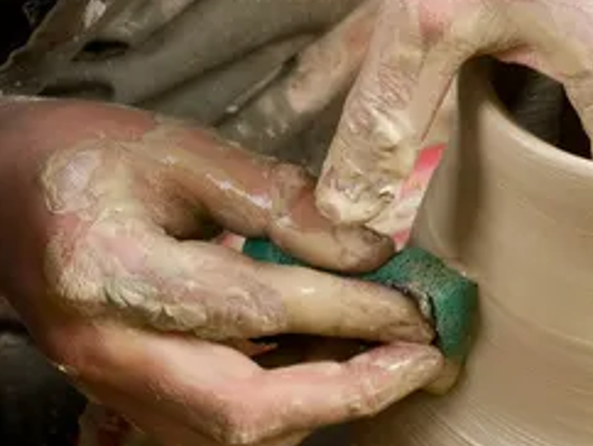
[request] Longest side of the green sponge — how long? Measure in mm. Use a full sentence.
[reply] The maximum extent of the green sponge is roughly 74 mm.
